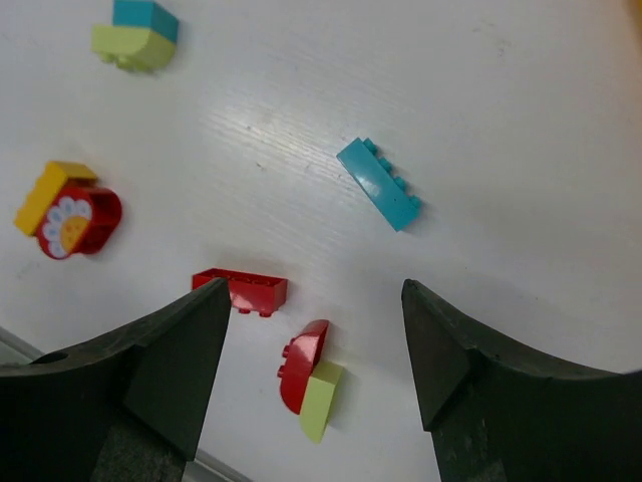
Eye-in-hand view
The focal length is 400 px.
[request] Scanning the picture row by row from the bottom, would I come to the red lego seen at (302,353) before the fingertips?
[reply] yes
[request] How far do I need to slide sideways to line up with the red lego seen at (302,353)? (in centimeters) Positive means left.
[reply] +1.3
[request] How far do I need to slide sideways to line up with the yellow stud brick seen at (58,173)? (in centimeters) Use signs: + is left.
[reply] +20.3
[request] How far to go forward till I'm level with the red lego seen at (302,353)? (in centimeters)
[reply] 3.3
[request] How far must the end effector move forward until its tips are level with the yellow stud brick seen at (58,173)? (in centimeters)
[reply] 14.7
